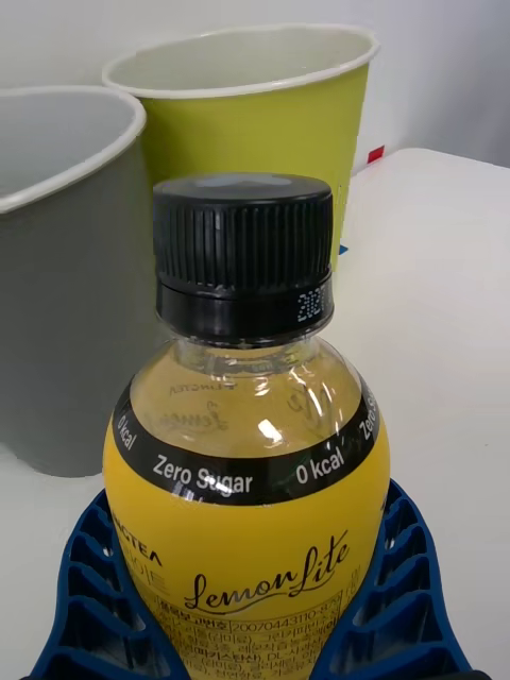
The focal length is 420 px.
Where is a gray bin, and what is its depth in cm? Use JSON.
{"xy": [77, 301], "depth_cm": 22.5}
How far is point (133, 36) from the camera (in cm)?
35.2
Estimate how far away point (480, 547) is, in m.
0.267
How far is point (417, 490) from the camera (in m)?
0.300
